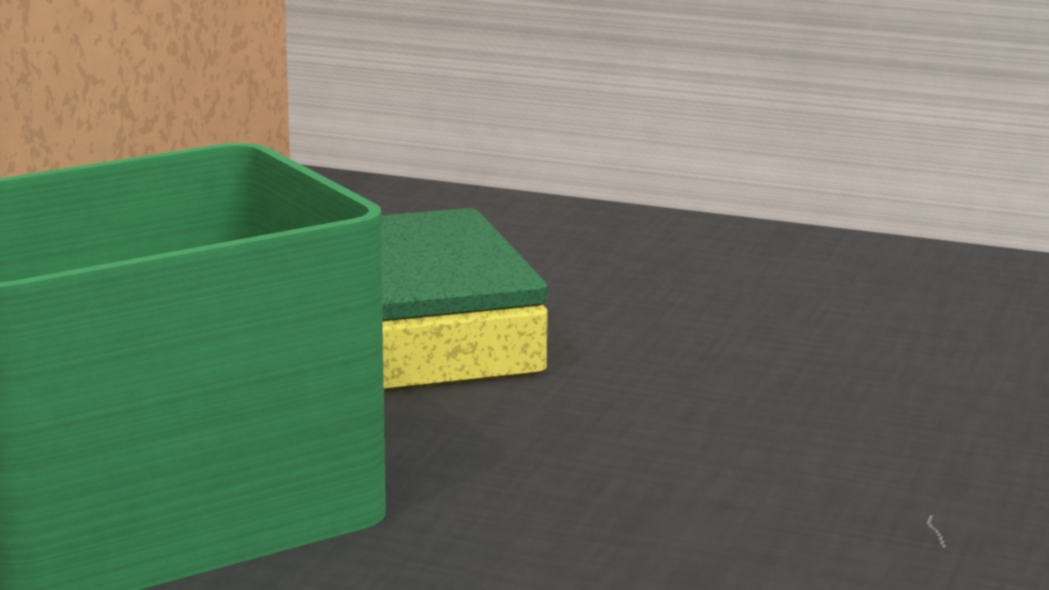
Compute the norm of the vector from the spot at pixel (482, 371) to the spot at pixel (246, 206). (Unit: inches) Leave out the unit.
3.2
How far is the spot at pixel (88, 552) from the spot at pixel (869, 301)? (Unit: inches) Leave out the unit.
10.3
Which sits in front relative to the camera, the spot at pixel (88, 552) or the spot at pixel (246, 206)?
spot at pixel (88, 552)
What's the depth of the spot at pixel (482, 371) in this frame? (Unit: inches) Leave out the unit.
20.6
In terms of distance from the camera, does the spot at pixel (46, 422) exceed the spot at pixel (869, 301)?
No.
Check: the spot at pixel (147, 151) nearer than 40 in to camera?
Yes.
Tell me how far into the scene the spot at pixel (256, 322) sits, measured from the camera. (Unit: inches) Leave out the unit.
16.4
